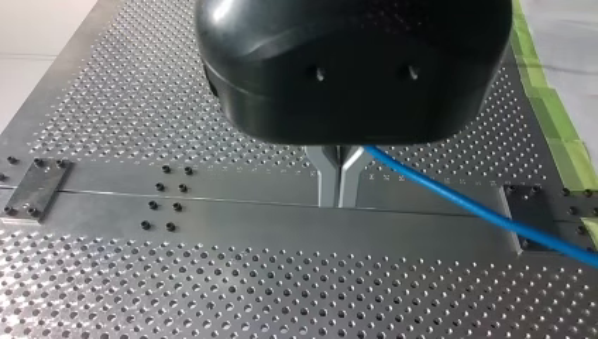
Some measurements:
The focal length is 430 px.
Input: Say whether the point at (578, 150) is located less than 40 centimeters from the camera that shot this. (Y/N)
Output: N
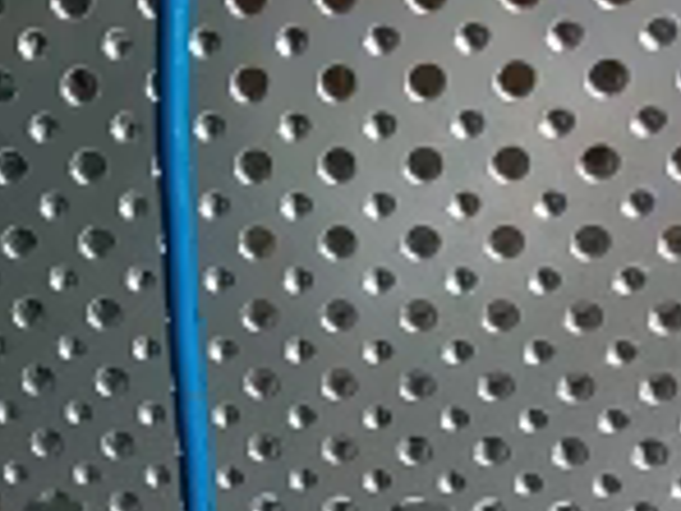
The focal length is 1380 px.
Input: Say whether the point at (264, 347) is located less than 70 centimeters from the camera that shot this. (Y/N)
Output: Y
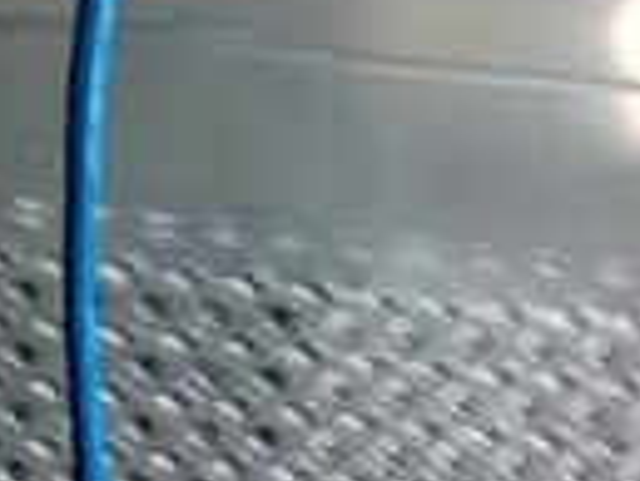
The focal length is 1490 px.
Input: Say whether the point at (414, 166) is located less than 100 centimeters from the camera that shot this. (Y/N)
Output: Y
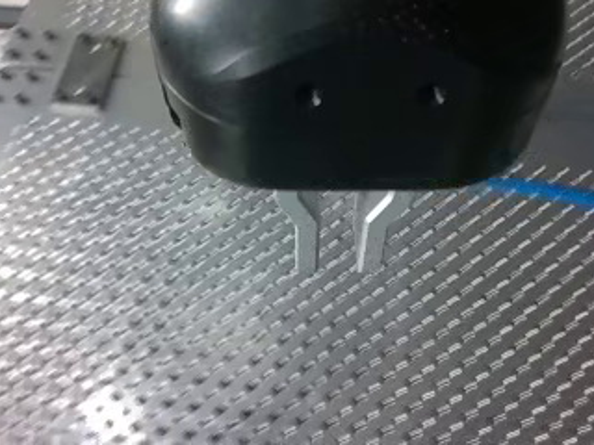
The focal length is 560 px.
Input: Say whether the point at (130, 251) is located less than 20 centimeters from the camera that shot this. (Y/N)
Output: N
